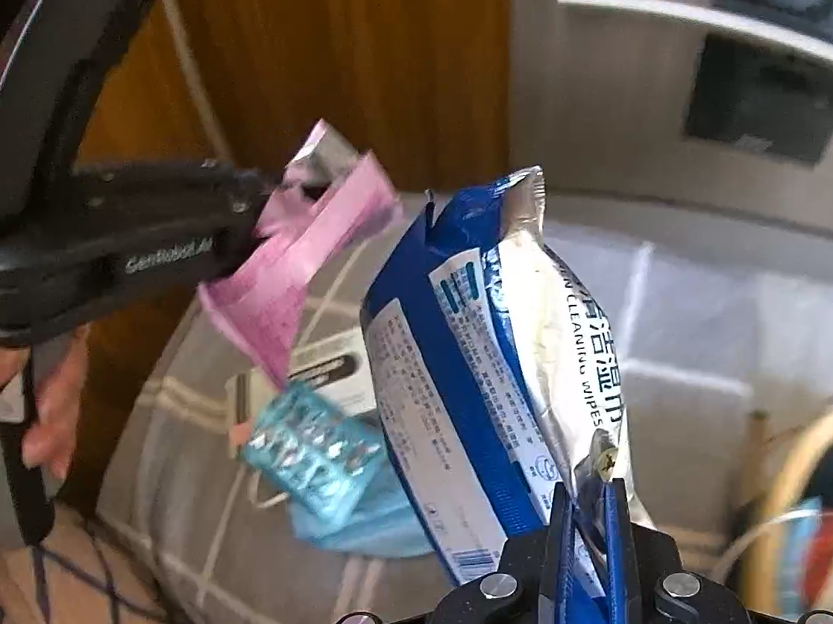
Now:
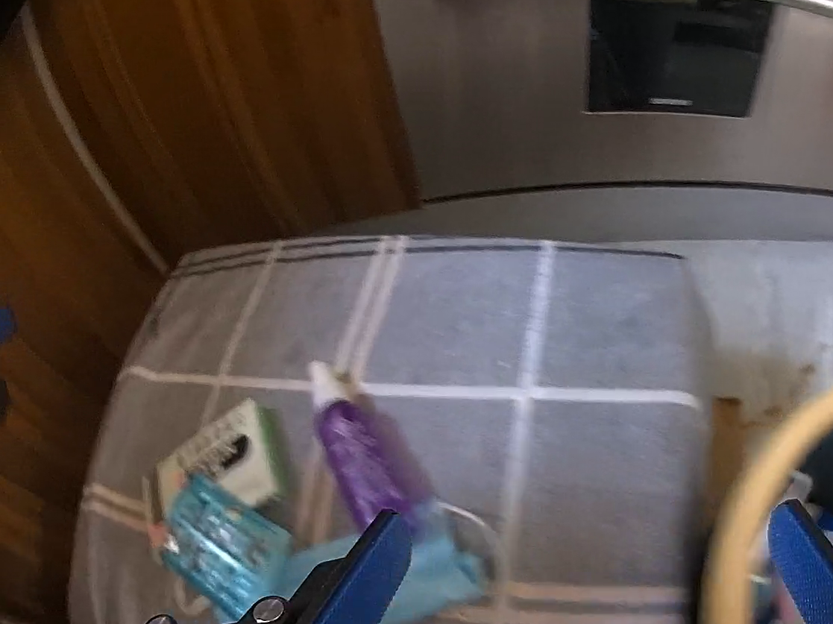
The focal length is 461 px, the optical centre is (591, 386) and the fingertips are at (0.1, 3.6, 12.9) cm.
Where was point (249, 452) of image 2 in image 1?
[354, 369]
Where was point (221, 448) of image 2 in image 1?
[327, 363]
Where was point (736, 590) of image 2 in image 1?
[767, 549]
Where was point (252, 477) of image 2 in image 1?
[356, 391]
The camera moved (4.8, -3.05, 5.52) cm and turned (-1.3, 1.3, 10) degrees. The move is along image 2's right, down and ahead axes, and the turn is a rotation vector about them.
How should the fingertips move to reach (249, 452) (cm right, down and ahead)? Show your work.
Match in image 1: (354, 369)
Lens distortion: too large to triangulate
Depth ≈ 22.9 cm
Right of the camera ≈ -21.6 cm
Down from the camera ≈ 4.2 cm
From the fingertips = (right, down, depth) - fingertips = (-21.6, 4.2, 22.9) - (0.1, 3.6, 12.9) = (-21.7, 0.6, 10.0) cm
Would the fingertips close on that exact spot? no
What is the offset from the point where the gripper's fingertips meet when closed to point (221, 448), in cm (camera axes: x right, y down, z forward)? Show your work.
Match in image 1: (327, 363)
Lens distortion: too large to triangulate
Depth ≈ 22.7 cm
Right of the camera ≈ -24.2 cm
Down from the camera ≈ 4.1 cm
From the fingertips = (right, down, depth) - fingertips = (-24.2, 4.1, 22.7) - (0.1, 3.6, 12.9) = (-24.3, 0.5, 9.8) cm
Would the fingertips close on that exact spot? no
